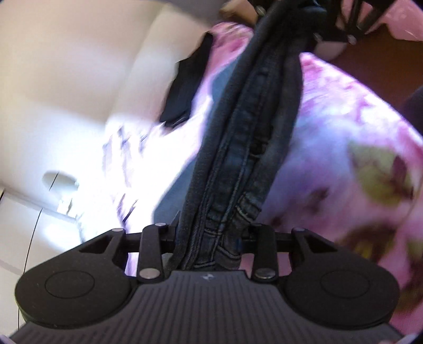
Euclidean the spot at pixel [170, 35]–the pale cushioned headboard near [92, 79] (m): 0.523
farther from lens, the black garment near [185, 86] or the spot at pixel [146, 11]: spot at pixel [146, 11]
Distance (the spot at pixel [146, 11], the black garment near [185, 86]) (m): 0.647
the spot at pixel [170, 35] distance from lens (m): 0.813
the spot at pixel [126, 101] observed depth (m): 1.011
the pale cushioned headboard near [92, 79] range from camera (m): 0.913
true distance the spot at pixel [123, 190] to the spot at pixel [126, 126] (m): 0.478
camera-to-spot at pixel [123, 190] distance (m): 0.811
